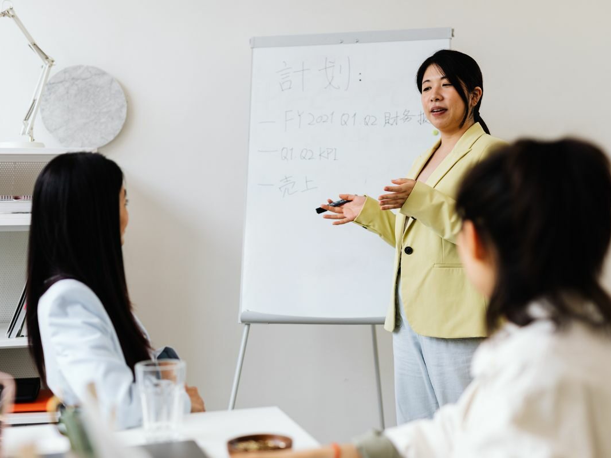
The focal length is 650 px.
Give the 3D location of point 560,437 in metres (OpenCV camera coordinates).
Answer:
(0.29, 0.23, 0.73)

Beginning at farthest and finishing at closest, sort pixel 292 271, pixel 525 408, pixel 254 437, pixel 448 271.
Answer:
1. pixel 292 271
2. pixel 448 271
3. pixel 254 437
4. pixel 525 408

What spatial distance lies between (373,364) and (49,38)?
6.32 feet

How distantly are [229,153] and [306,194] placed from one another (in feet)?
1.72

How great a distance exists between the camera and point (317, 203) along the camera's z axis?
2.38 meters

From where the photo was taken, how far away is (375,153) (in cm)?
238

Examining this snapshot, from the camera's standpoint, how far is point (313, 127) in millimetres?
2410

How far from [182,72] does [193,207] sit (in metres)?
0.57

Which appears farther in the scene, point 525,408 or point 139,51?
point 139,51

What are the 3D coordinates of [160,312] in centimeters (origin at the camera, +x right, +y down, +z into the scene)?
(-62, 36, 274)

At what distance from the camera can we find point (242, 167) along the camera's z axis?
9.05 ft

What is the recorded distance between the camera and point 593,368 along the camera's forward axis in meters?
0.75

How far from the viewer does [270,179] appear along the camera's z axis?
241 cm

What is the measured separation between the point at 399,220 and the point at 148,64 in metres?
1.34

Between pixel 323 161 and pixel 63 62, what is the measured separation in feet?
3.86

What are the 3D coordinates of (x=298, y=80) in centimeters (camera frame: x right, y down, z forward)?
(-3, -56, 244)

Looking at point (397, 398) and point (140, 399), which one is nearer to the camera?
point (140, 399)

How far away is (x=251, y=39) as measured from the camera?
8.04ft

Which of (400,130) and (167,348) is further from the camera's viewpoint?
(400,130)

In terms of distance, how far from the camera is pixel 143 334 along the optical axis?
135cm

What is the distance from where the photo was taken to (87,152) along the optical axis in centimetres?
135

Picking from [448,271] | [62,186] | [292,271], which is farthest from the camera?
[292,271]

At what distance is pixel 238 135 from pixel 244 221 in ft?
1.47
